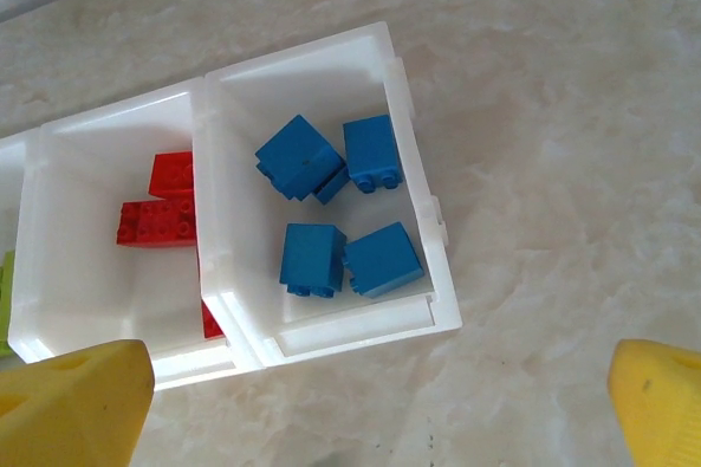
Q: lateral offset of the red lego at (171, 180) from the end effector's fingertips. Give it in mm. -> left by 151 millimetres
Would the hand remain short of the blue brick at (382, 260) following a 96 millimetres forward move along its axis? -> yep
Tell me how far into the scene the red lego at (171, 180) sits, measured from the camera. Give it in mm. -> 339 millimetres
